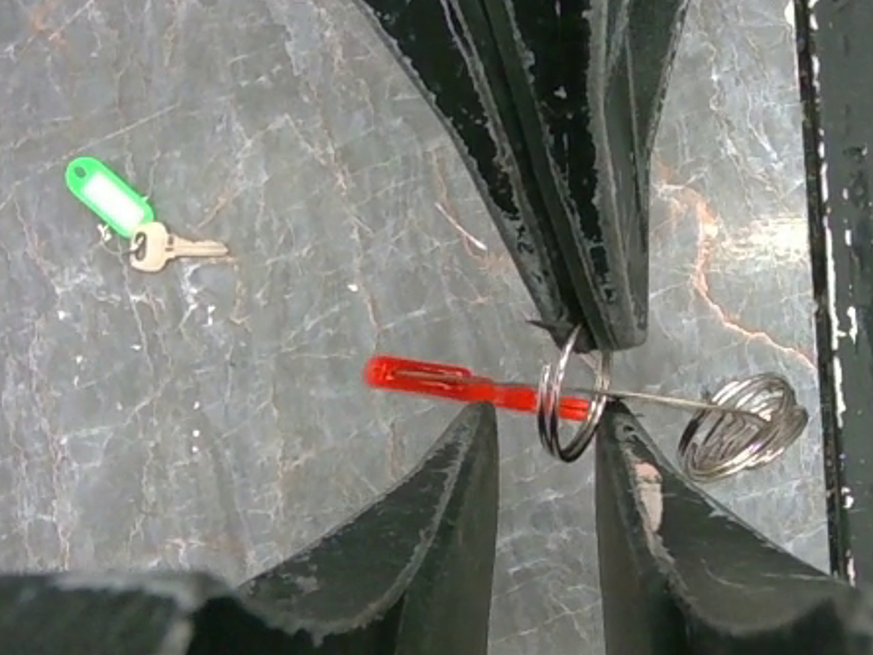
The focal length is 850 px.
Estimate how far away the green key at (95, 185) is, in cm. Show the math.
Actual size ≈ 4.6 cm
Edge pixels: (71, 164), (141, 225)
Size in the image = √((141 − 71)² + (225 − 164)²) = 93 px
Distance = focal length × actual size / size in the image = 850 × 4.6 / 93 = 42.0 cm
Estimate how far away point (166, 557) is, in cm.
39.8
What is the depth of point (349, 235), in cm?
41.0
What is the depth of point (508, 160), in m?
0.101
